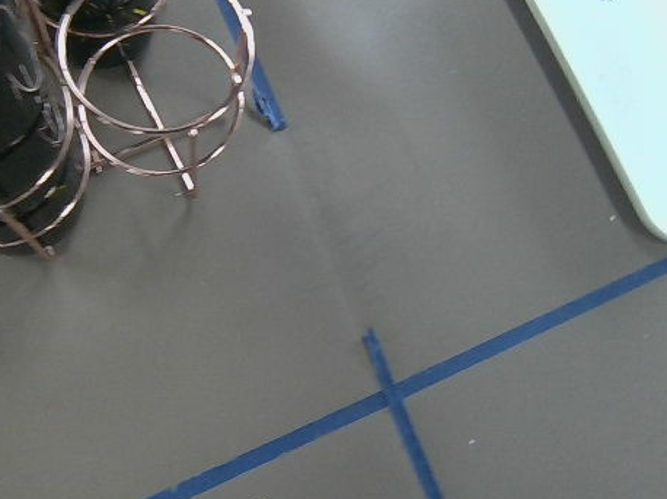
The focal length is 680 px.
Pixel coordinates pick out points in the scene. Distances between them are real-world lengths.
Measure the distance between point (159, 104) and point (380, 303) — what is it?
18.4 centimetres

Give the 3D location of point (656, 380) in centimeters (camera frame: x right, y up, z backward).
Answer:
(20.2, -8.2, -44.5)

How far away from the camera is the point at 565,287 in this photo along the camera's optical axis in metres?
0.45

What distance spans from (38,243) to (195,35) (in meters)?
0.17

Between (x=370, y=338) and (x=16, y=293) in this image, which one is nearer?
(x=16, y=293)

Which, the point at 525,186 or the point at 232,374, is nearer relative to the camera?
the point at 232,374

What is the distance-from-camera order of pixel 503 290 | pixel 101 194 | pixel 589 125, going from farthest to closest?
pixel 589 125
pixel 503 290
pixel 101 194

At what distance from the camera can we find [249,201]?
1.347ft

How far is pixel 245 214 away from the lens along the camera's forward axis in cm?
40.8

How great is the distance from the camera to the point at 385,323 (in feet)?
1.35

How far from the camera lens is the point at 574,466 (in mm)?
420

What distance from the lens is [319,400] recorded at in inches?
15.52

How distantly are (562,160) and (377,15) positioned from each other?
0.519ft

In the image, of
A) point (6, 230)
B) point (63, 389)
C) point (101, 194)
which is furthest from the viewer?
point (101, 194)

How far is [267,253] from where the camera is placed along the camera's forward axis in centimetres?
40.6

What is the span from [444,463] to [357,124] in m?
0.21

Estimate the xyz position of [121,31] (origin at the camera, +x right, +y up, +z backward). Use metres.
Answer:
(-0.120, 0.124, -0.374)

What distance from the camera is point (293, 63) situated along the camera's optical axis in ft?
1.43

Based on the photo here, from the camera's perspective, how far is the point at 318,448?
1.273 feet

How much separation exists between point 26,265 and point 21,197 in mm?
95

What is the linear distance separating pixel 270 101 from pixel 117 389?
7.80 inches

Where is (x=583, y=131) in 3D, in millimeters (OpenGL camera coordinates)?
(170, 81, -473)

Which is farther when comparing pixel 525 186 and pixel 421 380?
pixel 525 186
